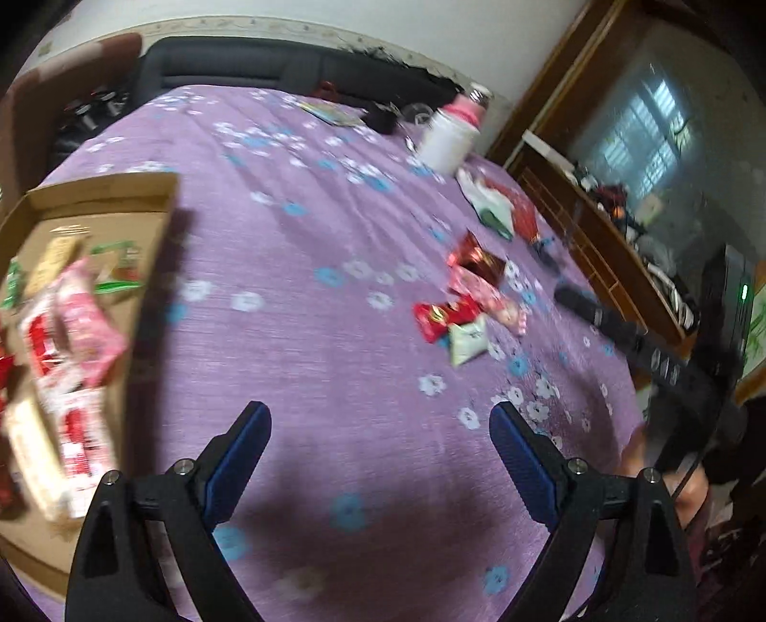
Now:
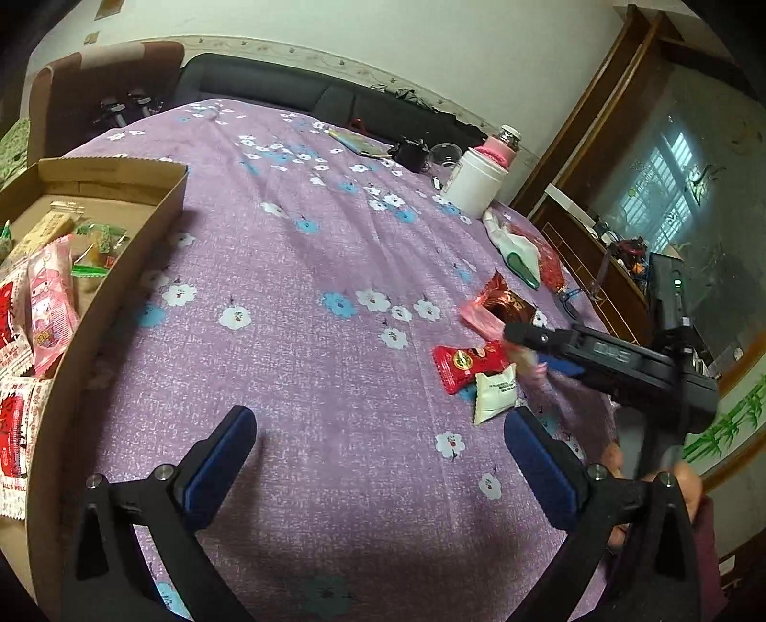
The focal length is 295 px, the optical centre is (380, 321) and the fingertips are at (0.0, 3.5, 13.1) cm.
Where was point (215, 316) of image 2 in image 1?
[230, 303]
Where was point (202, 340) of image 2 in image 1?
[224, 325]
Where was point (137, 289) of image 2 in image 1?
[155, 291]
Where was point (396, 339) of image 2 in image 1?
[381, 301]
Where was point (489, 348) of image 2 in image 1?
[461, 301]
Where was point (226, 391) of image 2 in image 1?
[252, 363]
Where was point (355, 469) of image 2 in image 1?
[357, 410]
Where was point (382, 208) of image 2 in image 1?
[359, 180]
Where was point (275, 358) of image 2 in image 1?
[285, 329]
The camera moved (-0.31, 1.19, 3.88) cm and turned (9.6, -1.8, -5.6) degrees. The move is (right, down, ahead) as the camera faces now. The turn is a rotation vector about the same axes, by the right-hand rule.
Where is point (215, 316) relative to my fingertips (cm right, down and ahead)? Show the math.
Match in image 1: (230, 303)
Lens distortion: too large to triangulate
Estimated depth ≈ 15.1 cm
Right of the camera ≈ -9.6 cm
Down from the camera ≈ -0.3 cm
From the fingertips = (right, down, depth) - fingertips = (-9.6, -0.3, 15.1) - (0.0, 3.5, 13.1) = (-9.6, -3.8, 2.0) cm
Between the fingers? no
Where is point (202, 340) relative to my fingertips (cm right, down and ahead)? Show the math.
Match in image 1: (224, 325)
Lens distortion: too large to triangulate
Estimated depth ≈ 13.8 cm
Right of the camera ≈ -9.6 cm
Down from the camera ≈ 1.0 cm
From the fingertips = (right, down, depth) - fingertips = (-9.6, 1.0, 13.8) - (0.0, 3.5, 13.1) = (-9.6, -2.5, 0.7) cm
Between the fingers? no
